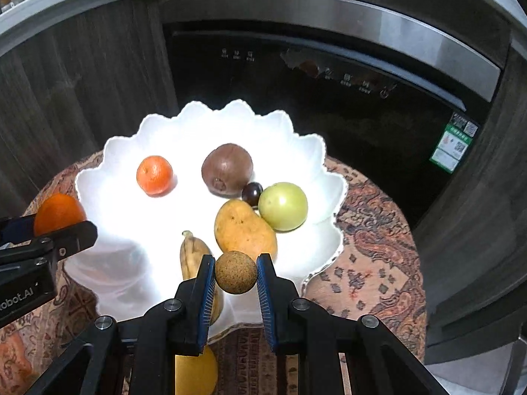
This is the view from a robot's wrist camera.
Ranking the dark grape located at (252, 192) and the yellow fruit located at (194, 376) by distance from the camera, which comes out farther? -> dark grape
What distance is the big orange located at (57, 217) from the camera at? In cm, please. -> 12.3
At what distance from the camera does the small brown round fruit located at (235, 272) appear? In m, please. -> 0.106
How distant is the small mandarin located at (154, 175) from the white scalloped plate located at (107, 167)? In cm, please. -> 6.8
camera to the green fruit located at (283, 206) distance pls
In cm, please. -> 20.6
